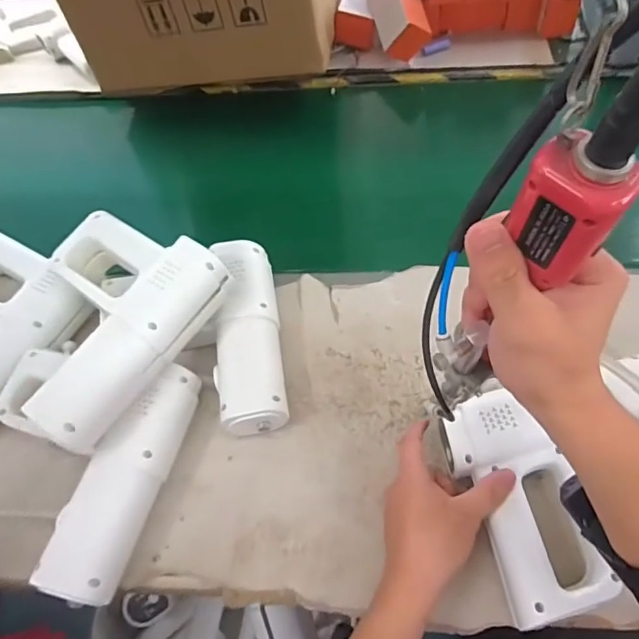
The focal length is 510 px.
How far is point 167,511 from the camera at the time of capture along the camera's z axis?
0.493 meters

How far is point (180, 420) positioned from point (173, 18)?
580 millimetres

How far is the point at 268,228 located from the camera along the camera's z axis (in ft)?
2.983

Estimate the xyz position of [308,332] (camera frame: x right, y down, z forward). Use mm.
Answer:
(-11, 14, 582)

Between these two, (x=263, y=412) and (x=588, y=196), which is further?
(x=263, y=412)

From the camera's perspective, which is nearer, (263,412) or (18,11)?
(263,412)

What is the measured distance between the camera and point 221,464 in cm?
51.2

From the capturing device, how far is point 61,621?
111.2cm

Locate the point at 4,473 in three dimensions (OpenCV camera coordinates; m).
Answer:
(-0.328, 0.161, 0.568)

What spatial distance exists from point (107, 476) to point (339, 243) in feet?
2.155

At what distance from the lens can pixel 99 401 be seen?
0.458m

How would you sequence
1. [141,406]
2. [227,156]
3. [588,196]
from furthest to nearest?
[227,156] > [141,406] > [588,196]

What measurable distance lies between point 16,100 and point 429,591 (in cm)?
100.3

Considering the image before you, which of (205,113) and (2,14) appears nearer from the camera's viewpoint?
(205,113)

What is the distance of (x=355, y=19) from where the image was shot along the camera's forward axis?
0.852m

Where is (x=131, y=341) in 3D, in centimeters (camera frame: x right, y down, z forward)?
(-16.9, 1.9, 47.8)

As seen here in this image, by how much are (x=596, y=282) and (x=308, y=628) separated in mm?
596

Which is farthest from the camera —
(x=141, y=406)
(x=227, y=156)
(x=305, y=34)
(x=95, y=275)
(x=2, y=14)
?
(x=2, y=14)

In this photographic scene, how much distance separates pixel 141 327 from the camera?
47.6 centimetres

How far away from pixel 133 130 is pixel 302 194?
30.8cm

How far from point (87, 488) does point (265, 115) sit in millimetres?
652

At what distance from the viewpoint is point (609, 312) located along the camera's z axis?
245 mm

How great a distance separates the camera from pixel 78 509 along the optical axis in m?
0.464
